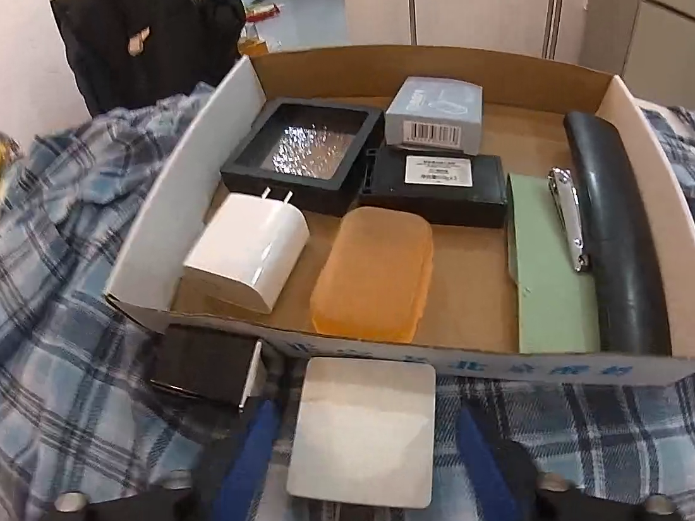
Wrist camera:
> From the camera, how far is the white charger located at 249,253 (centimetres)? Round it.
15
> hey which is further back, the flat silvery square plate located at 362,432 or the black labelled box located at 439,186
black labelled box
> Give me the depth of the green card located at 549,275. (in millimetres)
150
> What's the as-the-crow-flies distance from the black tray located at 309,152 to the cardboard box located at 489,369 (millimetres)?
139
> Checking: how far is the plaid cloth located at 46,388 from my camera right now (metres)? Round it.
0.14
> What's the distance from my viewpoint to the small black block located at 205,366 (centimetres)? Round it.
12
